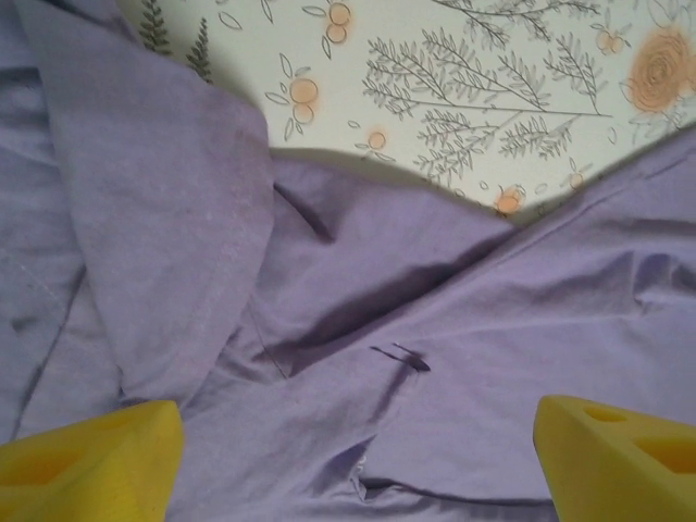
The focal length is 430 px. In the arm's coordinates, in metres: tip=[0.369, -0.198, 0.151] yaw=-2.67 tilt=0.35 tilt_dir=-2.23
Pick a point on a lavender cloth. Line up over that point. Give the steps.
Lavender cloth: pixel (245, 282)
Spot straight below the gripper: (280, 264)
Offset right in the image ≈ -0.017 m
Offset up in the image ≈ -0.005 m
Image right, in the arm's axes = (cos(yaw), sin(yaw)) = (cos(-2.67), sin(-2.67)) = (-0.891, -0.454)
Image up, in the arm's axes = (-sin(yaw), cos(yaw)) = (0.454, -0.891)
Move = offset right × image right + offset up × image up = -0.017 × (-0.891, -0.454) + (-0.005) × (0.454, -0.891) = (0.013, 0.012) m
Goal = tip + move = (0.369, -0.198) + (0.013, 0.012) = (0.382, -0.186) m
Length of the move = √(0.013² + 0.012²) = 0.018 m
Lined up to begin with (within 0.02 m)? 0.018 < 0.02, so yes
